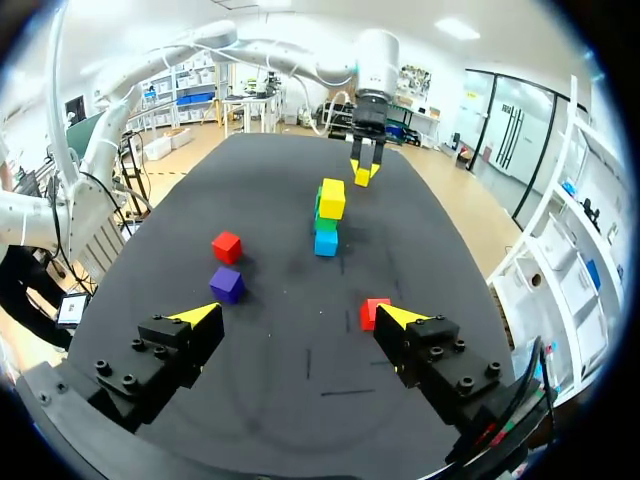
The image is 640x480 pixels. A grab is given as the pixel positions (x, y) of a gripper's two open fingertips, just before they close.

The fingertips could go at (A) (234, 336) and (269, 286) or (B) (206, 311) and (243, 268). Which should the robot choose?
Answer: B

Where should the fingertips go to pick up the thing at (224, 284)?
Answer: [[216, 314], [241, 268]]

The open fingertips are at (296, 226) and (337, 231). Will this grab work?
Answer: No

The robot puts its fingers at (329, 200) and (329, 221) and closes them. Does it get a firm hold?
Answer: No

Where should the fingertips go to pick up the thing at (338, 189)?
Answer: [[311, 207], [347, 212]]

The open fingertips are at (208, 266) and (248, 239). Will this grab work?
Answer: Yes

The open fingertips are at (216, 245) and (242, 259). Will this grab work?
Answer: Yes

